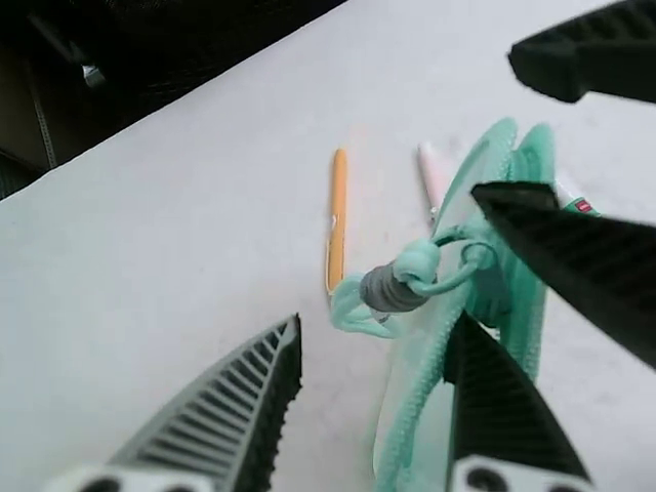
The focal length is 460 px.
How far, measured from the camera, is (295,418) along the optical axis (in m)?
0.311

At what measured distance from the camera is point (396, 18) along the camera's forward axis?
1.374 feet

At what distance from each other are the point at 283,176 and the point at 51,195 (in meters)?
0.229

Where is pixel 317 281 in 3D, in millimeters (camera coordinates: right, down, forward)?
(-8, 25, 344)

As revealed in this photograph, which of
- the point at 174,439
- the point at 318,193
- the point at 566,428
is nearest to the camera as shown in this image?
the point at 174,439

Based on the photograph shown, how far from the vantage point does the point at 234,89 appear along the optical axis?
43.2cm

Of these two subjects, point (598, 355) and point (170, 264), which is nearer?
point (598, 355)

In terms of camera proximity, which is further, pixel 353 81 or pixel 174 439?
pixel 353 81

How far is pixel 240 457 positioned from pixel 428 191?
0.955ft

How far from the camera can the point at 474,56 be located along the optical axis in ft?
1.265

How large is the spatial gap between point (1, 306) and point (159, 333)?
0.530 ft

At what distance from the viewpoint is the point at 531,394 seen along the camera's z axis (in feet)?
0.299

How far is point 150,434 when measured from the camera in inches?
3.37

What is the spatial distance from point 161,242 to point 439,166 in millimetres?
235

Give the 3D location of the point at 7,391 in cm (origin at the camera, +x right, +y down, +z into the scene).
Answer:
(-25.8, 11.5, 37.2)

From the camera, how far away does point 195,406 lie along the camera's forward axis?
93 millimetres

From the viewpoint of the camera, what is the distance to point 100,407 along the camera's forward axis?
1.140ft

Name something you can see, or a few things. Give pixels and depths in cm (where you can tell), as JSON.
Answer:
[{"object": "pink pen", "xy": [427, 177], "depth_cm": 35.3}, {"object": "pouch", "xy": [420, 411]}]
